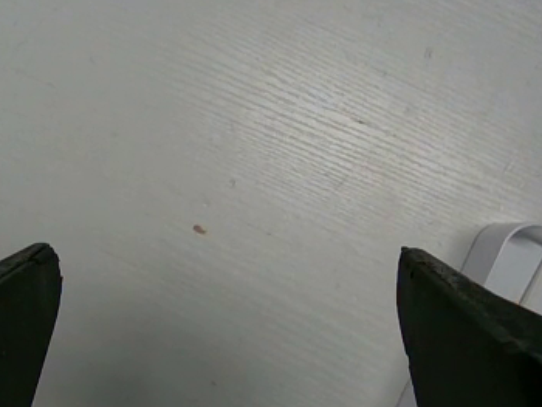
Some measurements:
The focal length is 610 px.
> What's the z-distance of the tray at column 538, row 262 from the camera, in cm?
~31.9cm
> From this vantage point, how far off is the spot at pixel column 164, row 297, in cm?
~31.4cm
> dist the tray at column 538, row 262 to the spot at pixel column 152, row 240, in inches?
~7.9in
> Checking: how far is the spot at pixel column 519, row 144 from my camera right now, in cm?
~32.3cm
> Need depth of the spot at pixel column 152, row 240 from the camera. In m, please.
~0.314m
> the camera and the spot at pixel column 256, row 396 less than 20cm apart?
no
